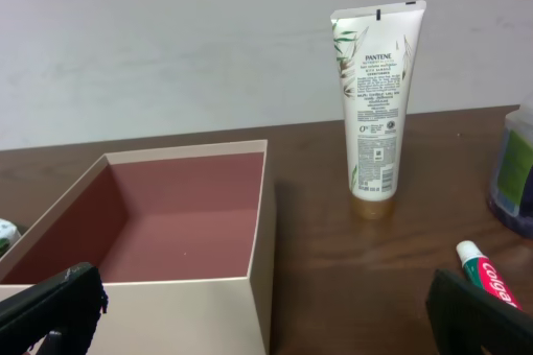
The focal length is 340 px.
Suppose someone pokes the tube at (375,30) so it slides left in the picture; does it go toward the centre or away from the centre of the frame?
Toward the centre

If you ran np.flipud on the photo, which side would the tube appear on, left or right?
Right

